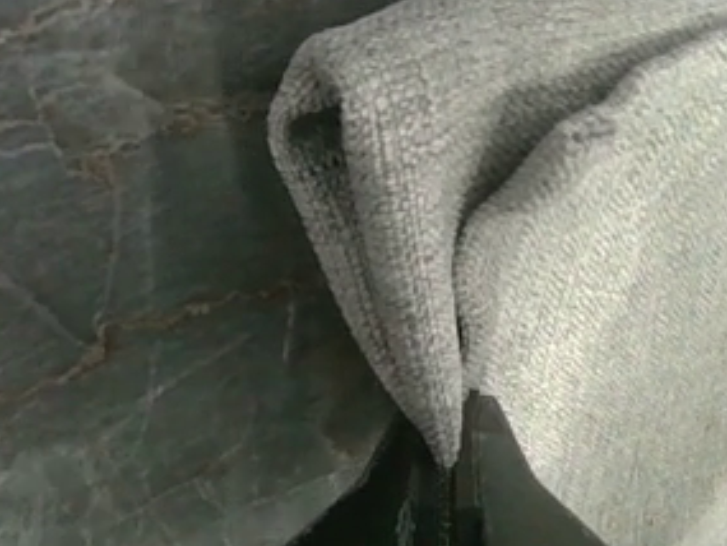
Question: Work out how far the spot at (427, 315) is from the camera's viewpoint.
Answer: roughly 12.2 cm

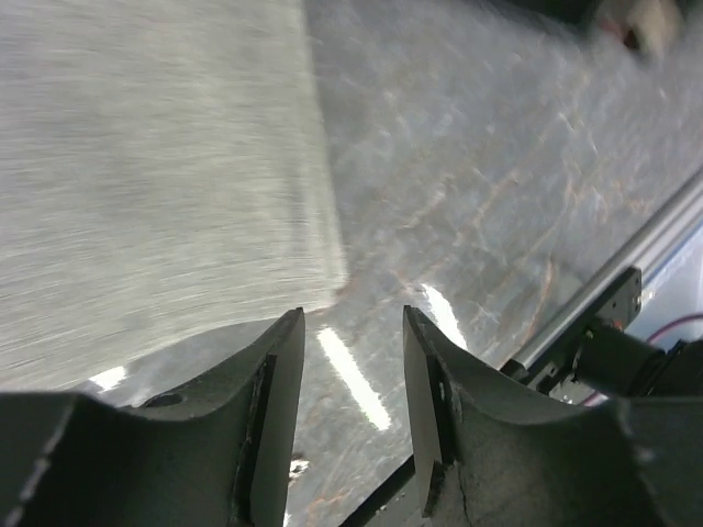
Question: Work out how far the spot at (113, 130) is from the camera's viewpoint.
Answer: roughly 15.8 cm

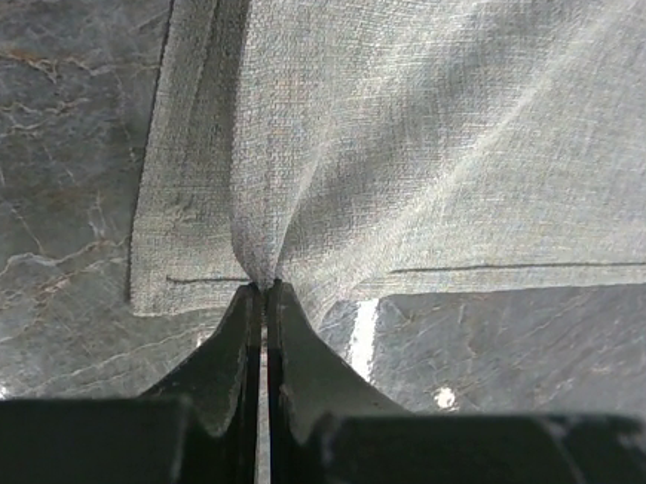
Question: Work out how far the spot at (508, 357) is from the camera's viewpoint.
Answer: roughly 27.7 cm

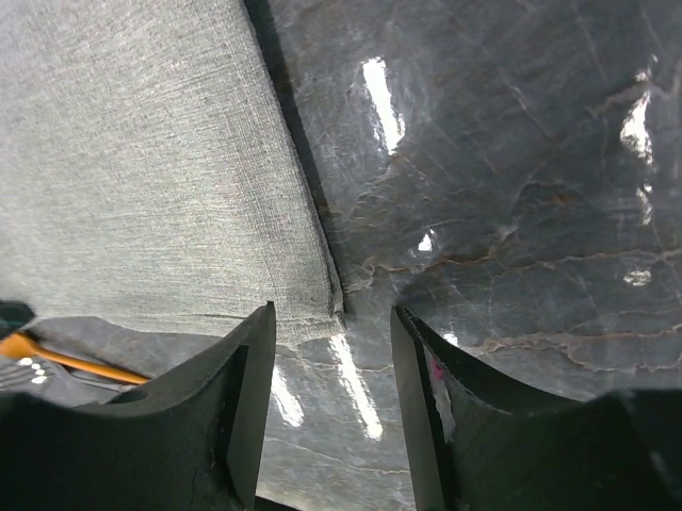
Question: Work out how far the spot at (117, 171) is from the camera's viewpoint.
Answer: roughly 17.3 cm

